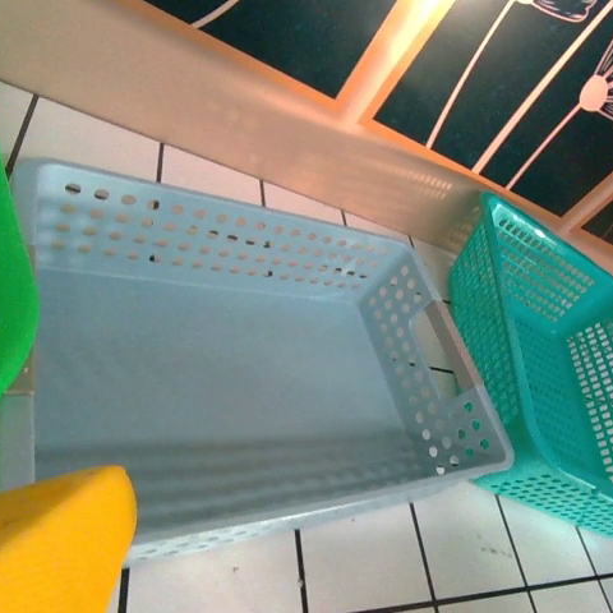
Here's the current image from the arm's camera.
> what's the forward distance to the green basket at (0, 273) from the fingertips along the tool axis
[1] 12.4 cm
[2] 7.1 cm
[1]
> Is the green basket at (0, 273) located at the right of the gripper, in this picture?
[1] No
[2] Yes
[1]
